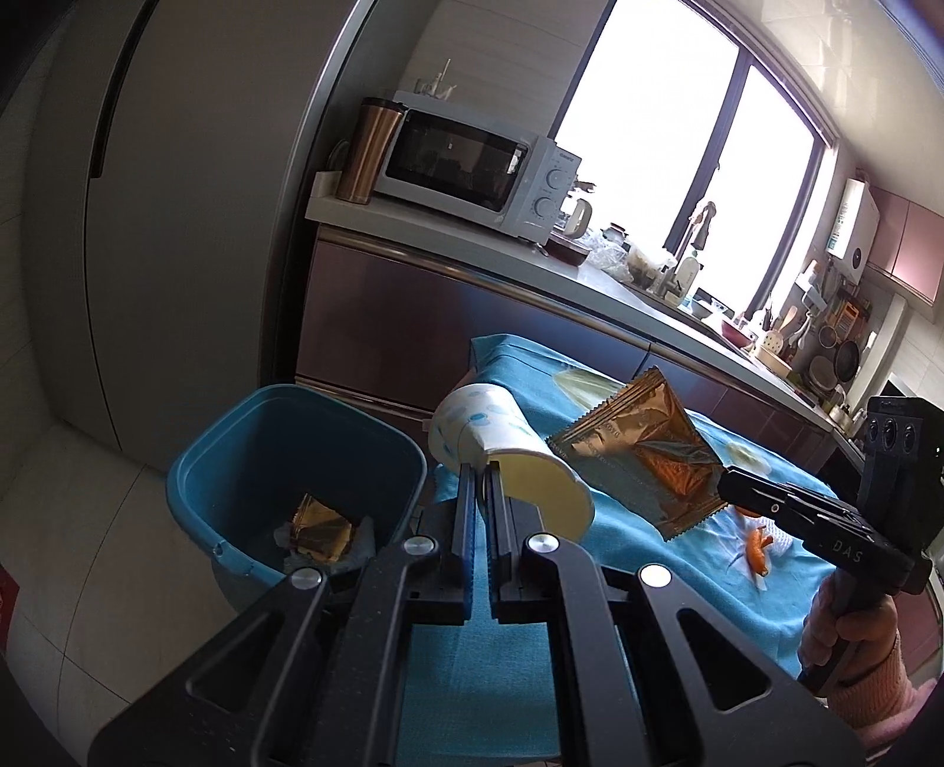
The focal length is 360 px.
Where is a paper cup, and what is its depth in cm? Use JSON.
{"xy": [479, 424], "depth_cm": 14.5}
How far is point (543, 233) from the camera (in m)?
0.802
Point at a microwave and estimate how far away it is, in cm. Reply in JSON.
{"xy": [457, 161], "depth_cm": 67.9}
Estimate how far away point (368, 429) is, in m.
0.348
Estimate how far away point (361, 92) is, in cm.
53.2
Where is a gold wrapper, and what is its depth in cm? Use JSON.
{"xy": [637, 448], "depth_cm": 18.7}
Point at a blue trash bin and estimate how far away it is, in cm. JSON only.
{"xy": [287, 443], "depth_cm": 35.1}
